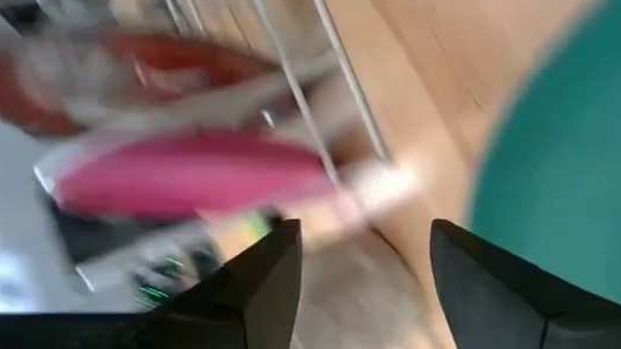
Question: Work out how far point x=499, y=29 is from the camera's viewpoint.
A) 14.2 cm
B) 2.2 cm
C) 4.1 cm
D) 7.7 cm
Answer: A)

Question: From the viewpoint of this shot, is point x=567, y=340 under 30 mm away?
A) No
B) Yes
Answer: A)

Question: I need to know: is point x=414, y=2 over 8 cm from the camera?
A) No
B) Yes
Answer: B)

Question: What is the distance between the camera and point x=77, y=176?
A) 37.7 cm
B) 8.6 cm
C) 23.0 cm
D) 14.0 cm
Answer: C)

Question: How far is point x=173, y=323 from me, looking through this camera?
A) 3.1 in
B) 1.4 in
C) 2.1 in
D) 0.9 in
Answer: B)

